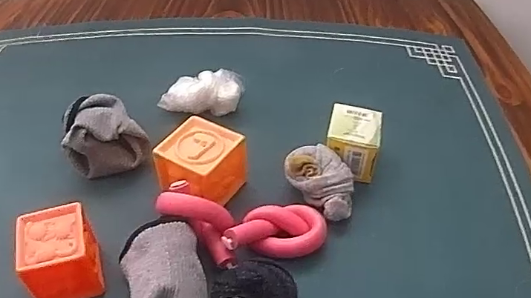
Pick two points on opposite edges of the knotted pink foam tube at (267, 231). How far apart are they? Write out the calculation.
True size ≈ 8.0 cm
Endpoints: (221, 233), (326, 230)
Apparent size = √((326 − 221)² + (233 − 230)²) = 105 px
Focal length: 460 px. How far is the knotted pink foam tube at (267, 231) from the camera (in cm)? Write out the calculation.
Distance from the camera = focal length × true size / apparent size = 460 × 8.0 / 105 = 35.0 cm
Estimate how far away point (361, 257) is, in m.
0.350
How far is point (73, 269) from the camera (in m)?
0.305
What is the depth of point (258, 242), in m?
0.345
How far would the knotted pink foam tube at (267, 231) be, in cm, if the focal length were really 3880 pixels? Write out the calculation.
Distance from the camera = focal length × true size / apparent size = 3880 × 8.0 / 105 = 295.6 cm
